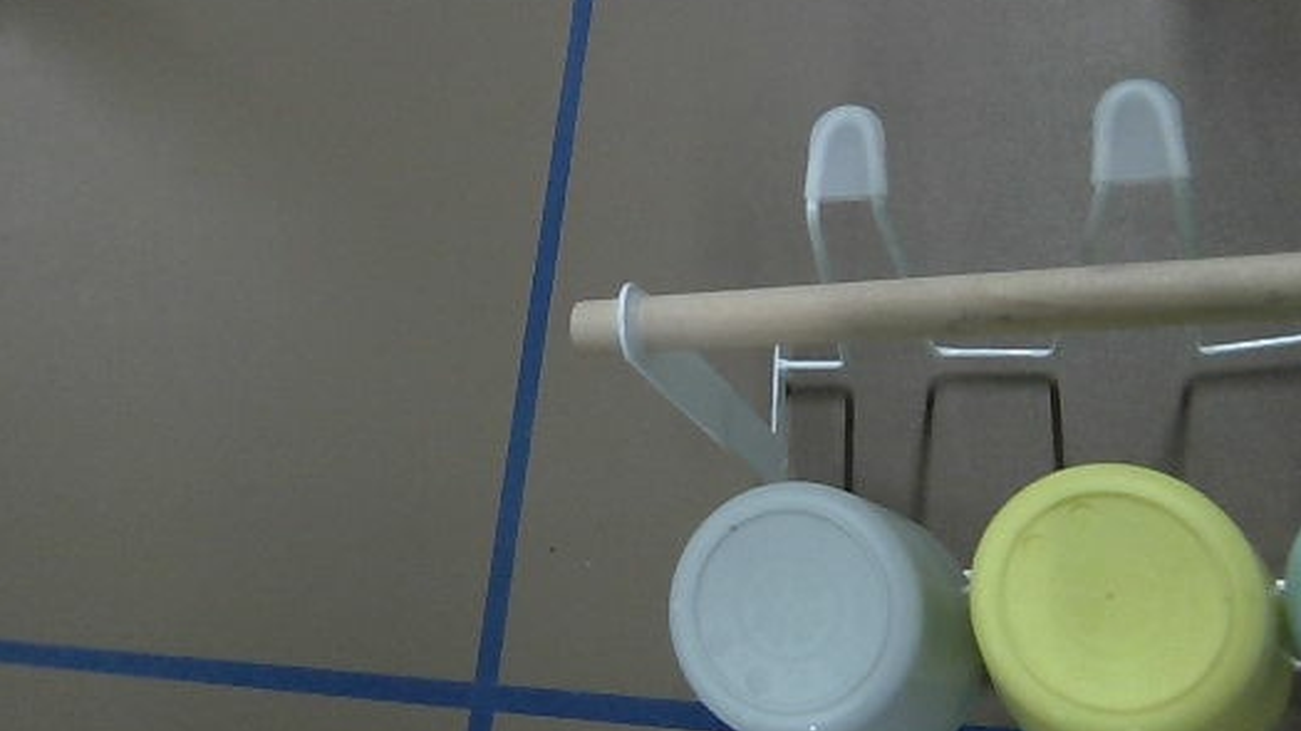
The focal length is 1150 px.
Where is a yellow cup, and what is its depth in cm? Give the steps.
Pixel: (1123, 598)
Endpoints: (988, 663), (1272, 592)
Span in the image = √((1272 − 988)² + (663 − 592)²) = 293 px
Real span ≈ 5.6 cm
Distance from the camera = focal length × real span ÷ span in the image = 1150 × 5.6 ÷ 293 = 22.0 cm
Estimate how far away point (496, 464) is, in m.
0.467
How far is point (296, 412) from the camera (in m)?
0.507
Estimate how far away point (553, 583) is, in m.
0.442
